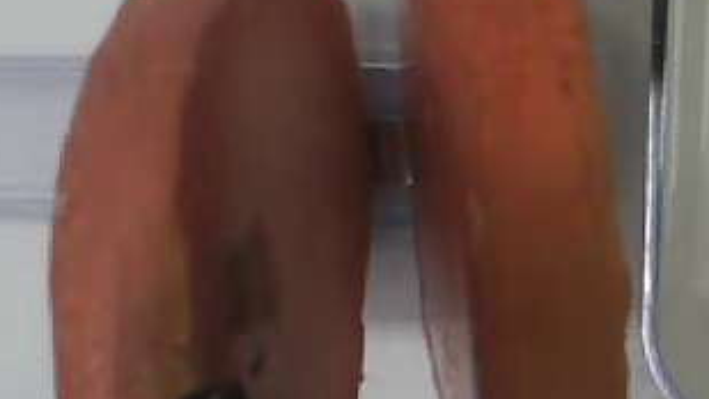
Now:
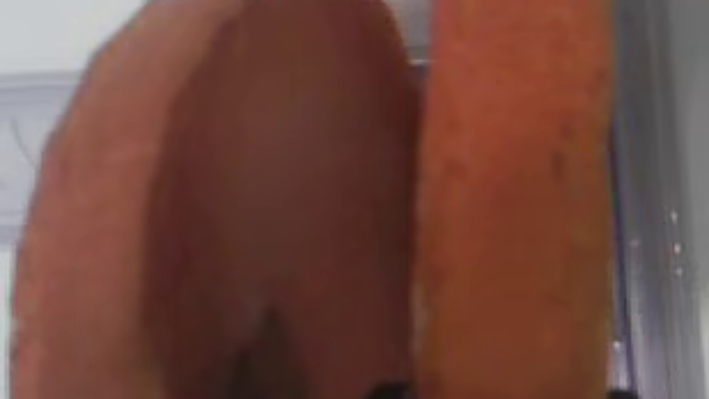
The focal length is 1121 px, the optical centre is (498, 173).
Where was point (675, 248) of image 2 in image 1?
hidden
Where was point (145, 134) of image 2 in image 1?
[180, 57]
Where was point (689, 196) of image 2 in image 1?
hidden
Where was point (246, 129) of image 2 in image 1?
[249, 72]
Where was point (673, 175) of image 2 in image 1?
hidden
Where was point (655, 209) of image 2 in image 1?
hidden
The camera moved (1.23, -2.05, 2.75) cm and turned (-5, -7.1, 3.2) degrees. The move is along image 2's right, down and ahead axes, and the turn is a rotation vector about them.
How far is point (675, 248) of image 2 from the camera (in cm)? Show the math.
In image 1: hidden, so can't triangulate
Depth ≈ 19.6 cm
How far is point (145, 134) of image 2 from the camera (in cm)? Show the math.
In image 1: (180, 57)
Lens distortion: small
With the camera's turn undone = (180, 57) rotated by (5, 7.1, -3.2) degrees = (314, -25)
Shift in x = 314 − 145 = 169 px
Pixels from centre = 314 − 498 = -184 px
Depth = (focal length × move right − pixels from centre × move ahead) ÷ shift = (1121 × 1.23 − (-184) × 2.75) ÷ 169 = (1378.83 − (-506)) ÷ 169 = 1884.83 ÷ 169 = 11.2 cm
